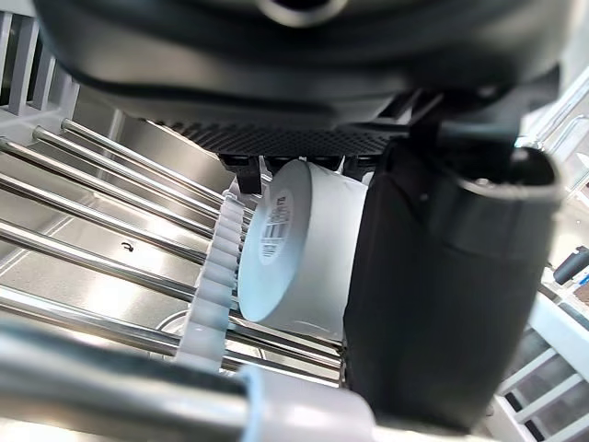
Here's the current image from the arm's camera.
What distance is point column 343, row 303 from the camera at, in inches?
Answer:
3.4 inches
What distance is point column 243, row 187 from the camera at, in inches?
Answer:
5.7 inches
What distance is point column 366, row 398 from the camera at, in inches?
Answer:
2.6 inches
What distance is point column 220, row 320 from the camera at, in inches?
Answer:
4.2 inches
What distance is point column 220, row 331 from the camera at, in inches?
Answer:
4.1 inches
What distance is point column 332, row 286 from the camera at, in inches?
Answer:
3.3 inches
